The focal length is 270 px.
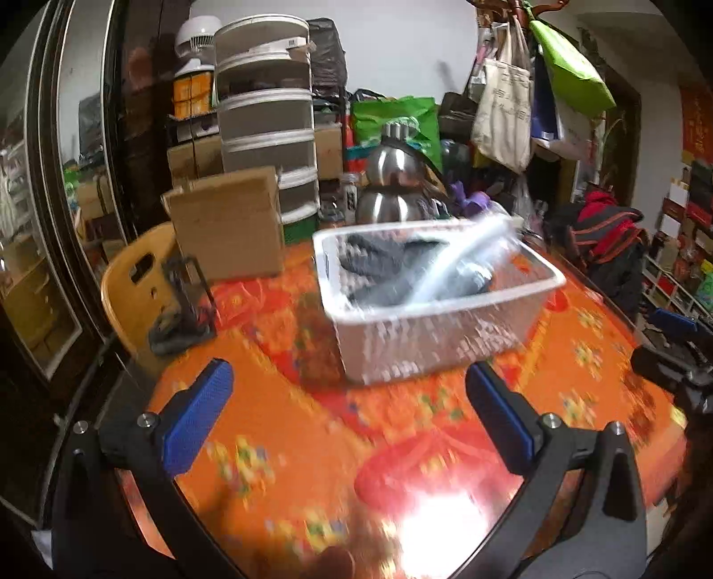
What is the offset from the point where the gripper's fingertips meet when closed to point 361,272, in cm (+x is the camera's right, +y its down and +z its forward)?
(1.4, -4.5, 18.1)

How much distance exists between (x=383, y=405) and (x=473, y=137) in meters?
0.933

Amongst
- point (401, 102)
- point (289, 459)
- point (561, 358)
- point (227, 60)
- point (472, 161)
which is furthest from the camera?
point (472, 161)

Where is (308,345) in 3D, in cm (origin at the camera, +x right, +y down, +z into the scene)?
(-5.9, 9.1, 37.7)

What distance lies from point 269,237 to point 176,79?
104.0 centimetres

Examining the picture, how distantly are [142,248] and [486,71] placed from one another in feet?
3.789

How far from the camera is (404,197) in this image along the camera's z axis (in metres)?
0.508

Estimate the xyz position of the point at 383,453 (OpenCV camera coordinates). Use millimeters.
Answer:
(35, 176, 238)

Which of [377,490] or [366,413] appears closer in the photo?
[377,490]

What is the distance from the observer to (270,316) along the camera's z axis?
43.2 centimetres

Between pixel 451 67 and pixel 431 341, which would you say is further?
pixel 451 67

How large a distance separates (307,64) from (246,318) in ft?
1.948

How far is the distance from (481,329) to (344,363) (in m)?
0.158

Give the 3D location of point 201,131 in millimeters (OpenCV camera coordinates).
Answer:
(-630, -637, 913)

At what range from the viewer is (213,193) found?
0.425 meters

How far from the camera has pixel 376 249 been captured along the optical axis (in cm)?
32.2

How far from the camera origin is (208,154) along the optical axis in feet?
2.914

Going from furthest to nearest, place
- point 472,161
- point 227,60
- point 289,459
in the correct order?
point 472,161
point 227,60
point 289,459

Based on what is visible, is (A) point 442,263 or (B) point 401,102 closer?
(A) point 442,263

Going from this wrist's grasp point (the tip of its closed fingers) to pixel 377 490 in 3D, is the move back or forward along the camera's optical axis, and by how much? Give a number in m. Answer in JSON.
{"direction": "forward", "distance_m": 0.071}

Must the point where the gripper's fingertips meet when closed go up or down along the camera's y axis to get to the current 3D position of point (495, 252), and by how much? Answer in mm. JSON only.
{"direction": "up", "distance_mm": 70}

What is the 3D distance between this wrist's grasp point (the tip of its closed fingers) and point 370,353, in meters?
0.144

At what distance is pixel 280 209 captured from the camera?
0.569 m

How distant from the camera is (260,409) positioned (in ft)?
0.934

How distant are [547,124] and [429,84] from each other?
0.847 m

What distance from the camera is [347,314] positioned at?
0.777 feet

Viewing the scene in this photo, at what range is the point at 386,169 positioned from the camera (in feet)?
1.616
